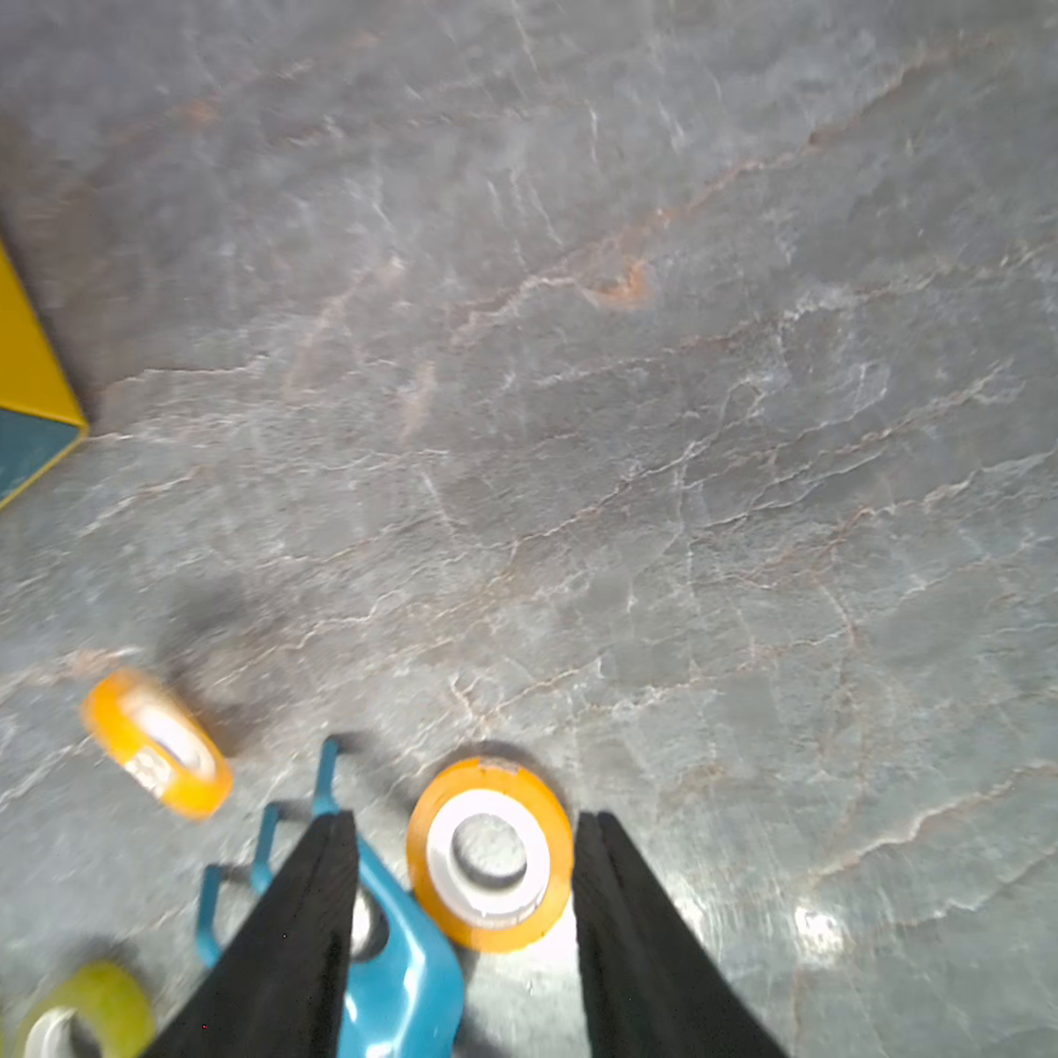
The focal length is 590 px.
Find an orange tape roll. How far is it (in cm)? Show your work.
Location: (139, 721)
Opposite edges: (101, 683), (221, 803)
Apparent size = sqrt((221 - 101)**2 + (803 - 683)**2) = 170 px
Actual size ~ 5.4 cm
Depth = focal length * actual size / apparent size = 590 * 5.4 / 170 = 18.7 cm
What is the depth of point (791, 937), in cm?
17.6
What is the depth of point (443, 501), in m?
0.21
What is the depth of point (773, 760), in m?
0.18
